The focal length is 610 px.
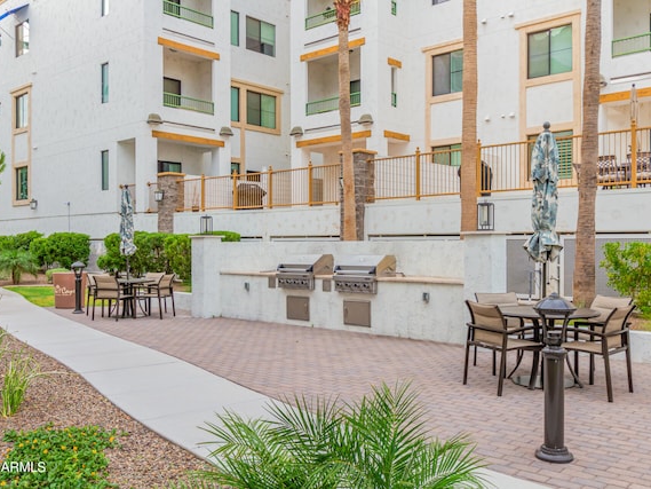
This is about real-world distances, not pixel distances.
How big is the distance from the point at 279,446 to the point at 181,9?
27.2 m

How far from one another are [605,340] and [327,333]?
6.11m

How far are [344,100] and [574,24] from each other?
8.77 metres

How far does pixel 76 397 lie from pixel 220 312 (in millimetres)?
8123

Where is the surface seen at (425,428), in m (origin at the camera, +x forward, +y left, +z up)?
(5.94, -0.96, -1.78)

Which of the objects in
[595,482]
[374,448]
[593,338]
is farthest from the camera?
[593,338]

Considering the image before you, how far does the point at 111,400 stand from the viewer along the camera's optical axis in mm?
6806

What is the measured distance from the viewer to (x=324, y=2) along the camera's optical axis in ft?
89.9

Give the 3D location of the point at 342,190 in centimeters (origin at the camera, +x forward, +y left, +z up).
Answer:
(1837, -51, 161)

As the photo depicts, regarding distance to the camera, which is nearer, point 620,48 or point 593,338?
point 593,338

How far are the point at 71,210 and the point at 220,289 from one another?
1686 cm

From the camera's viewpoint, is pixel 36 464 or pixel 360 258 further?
pixel 360 258

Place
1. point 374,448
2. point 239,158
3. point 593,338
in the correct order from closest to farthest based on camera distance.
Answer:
point 374,448 → point 593,338 → point 239,158

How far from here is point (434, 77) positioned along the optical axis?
24098 mm

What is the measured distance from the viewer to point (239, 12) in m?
30.1

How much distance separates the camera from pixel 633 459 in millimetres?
5087

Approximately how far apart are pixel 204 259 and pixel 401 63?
13.5 m

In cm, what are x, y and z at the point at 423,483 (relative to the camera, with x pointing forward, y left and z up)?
(297, -48, -116)

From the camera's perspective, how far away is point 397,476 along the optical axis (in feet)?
9.74

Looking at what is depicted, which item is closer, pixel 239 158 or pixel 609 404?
pixel 609 404

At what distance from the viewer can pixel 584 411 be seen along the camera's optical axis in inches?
260

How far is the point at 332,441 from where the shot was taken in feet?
10.5

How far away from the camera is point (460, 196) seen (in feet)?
51.3
